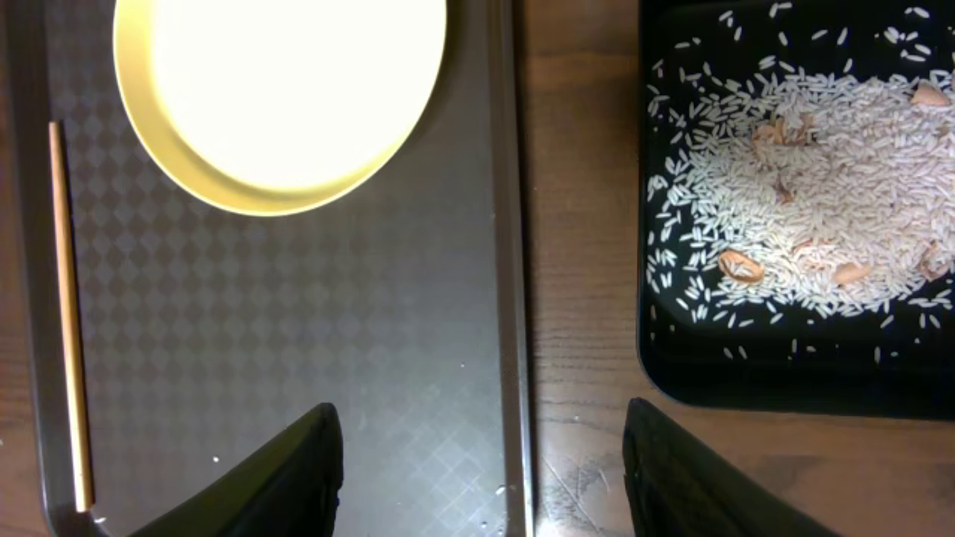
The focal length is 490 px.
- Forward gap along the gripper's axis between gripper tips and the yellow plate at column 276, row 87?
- 20.5 centimetres
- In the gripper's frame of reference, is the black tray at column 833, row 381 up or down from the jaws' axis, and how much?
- 6.6 centimetres down
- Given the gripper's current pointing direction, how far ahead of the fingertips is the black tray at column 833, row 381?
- 10.4 centimetres
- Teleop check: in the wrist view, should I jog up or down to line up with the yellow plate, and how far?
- 5.1 centimetres up
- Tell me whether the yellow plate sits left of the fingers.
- yes
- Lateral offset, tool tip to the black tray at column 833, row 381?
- 16.2 centimetres to the right
